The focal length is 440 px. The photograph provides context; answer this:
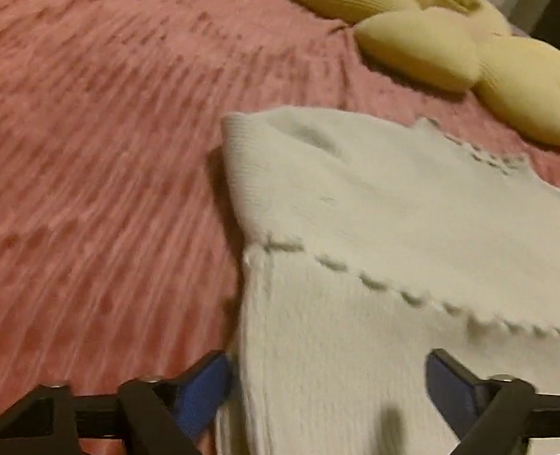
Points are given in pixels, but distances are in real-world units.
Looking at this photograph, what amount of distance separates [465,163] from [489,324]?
7.28 inches

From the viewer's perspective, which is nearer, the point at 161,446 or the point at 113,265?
the point at 161,446

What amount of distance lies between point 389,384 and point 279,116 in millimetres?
190

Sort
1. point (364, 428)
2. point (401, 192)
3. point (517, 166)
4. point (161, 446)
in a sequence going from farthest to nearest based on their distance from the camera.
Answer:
point (517, 166)
point (401, 192)
point (364, 428)
point (161, 446)

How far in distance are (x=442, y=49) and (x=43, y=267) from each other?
42.1 cm

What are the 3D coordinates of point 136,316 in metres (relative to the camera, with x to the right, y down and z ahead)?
(-0.062, 0.037, 0.178)

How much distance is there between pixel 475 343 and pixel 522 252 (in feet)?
0.38

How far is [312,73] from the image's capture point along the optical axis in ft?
1.26

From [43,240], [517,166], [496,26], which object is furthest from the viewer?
[496,26]

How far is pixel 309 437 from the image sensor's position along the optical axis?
13.2cm

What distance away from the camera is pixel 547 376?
17.7 cm

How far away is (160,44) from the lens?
351 millimetres

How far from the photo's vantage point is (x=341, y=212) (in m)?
0.22

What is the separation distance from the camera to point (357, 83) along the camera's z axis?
396 millimetres

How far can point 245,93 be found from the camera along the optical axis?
0.33 metres

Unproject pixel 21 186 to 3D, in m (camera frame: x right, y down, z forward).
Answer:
(-0.142, -0.024, 0.210)

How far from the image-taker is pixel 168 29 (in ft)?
1.23

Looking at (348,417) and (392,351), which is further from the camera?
(392,351)

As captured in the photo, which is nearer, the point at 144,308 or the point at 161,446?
the point at 161,446

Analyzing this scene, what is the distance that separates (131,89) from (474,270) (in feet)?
0.86

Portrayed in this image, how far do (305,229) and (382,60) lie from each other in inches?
12.11

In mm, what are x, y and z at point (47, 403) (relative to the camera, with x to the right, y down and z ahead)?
(-53, 38, 84)

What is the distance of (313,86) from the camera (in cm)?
36.7
